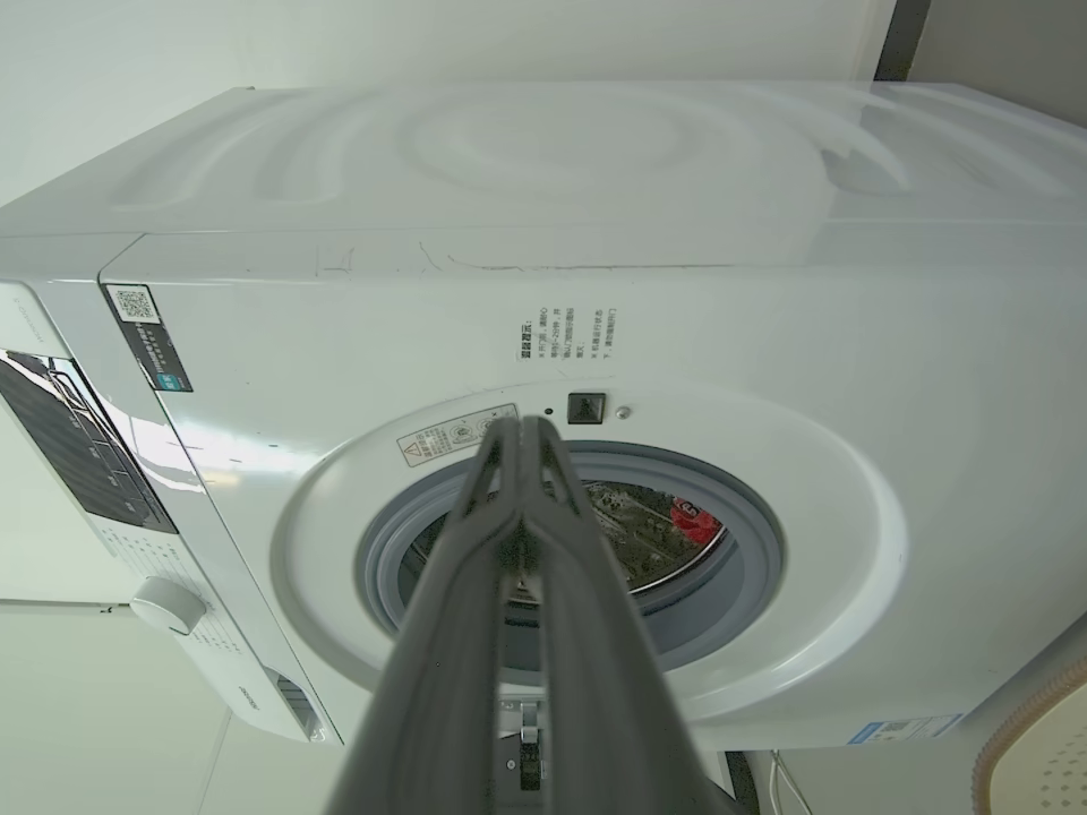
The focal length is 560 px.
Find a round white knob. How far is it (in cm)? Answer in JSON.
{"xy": [168, 607], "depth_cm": 43.9}
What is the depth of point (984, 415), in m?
0.315
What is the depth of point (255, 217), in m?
0.310
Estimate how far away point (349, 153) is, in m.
0.412
